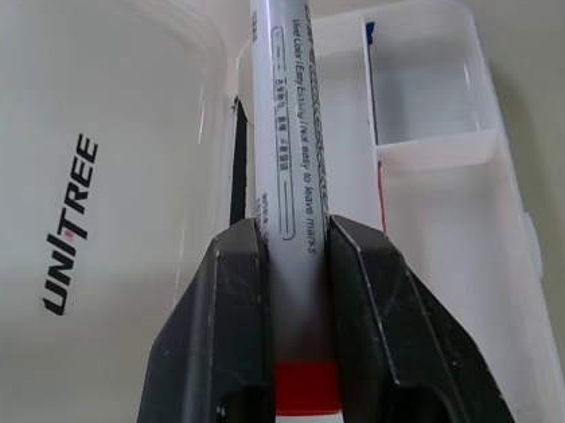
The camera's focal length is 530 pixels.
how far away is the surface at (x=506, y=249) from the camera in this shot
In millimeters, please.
It's about 157 millimeters away.

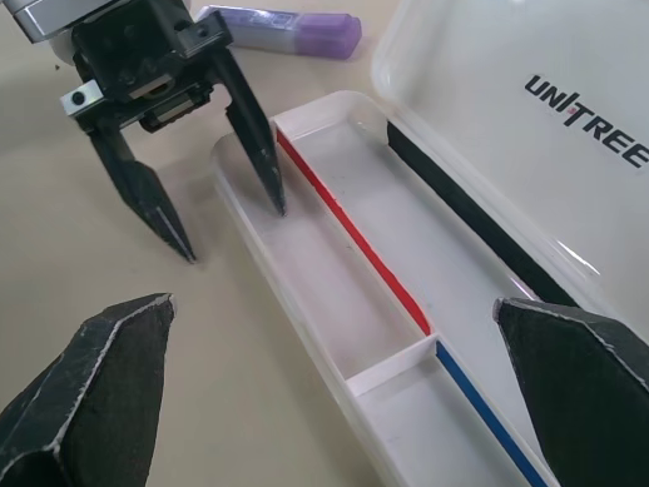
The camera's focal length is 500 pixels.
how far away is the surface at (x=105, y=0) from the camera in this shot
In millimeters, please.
It's about 151 millimeters away.

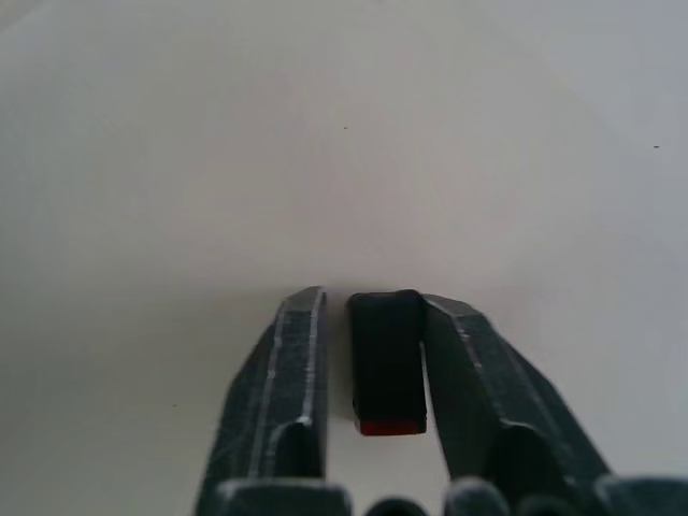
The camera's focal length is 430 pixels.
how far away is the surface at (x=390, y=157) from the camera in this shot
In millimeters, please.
It's about 111 millimeters away.

